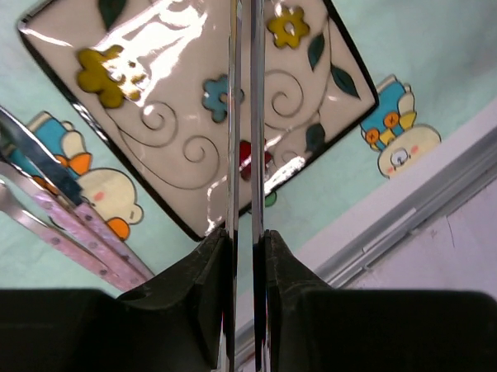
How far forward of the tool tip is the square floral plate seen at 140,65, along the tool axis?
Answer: 158 mm
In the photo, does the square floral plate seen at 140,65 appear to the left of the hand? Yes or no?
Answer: Yes
